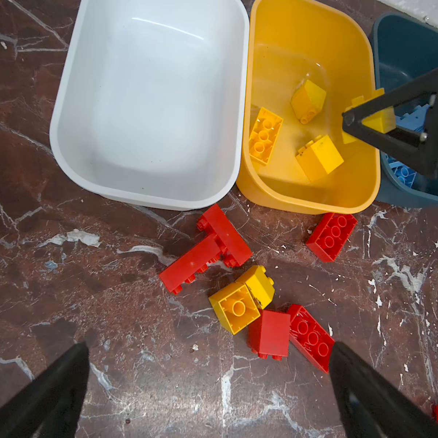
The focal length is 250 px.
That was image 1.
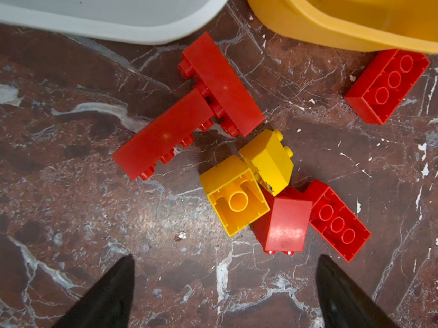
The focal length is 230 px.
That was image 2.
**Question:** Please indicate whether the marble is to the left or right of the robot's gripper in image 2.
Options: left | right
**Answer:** left

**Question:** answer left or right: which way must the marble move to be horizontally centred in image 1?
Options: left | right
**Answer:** right

